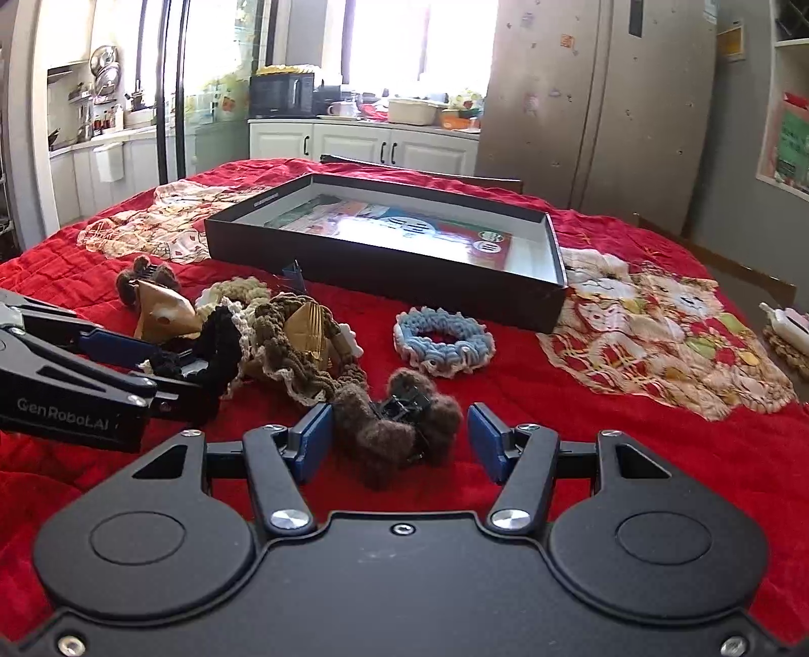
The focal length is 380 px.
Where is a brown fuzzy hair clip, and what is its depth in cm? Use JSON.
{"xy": [397, 432], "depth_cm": 14.4}
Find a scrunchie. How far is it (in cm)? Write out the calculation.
Pixel: (442, 359)
Edges: (393, 331), (492, 355)
Size in pixels = sqrt((492 - 393)^2 + (355 - 331)^2) = 102 px
Actual size: about 6.2 cm
Distance from the camera = focal length * actual size / size in pixels = 380 * 6.2 / 102 = 23.1 cm
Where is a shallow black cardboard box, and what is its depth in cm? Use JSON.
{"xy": [481, 293], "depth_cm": 26.7}
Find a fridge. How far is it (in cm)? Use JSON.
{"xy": [599, 94], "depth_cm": 106.7}
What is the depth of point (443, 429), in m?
0.157
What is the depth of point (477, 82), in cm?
182.4
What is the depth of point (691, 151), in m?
1.034
